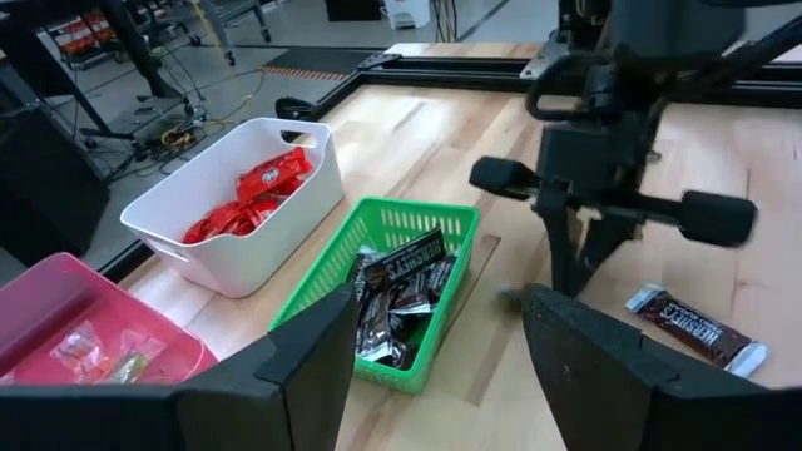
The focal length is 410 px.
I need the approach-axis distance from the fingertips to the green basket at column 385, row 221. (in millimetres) 256 mm.
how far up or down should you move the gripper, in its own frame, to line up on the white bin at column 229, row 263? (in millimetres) The up/down offset of the white bin at column 229, row 263 from the tool axis, in gripper coordinates, is 94 mm down.
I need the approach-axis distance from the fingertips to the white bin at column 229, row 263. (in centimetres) About 22.5 cm along the axis.
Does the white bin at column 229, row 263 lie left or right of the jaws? The answer is left.
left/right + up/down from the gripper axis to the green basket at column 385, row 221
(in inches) Go 1.1 in to the left and 2.5 in down.
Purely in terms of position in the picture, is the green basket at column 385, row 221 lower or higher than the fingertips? The green basket at column 385, row 221 is higher in the picture.
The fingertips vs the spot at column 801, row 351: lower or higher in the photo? The fingertips are higher in the photo.
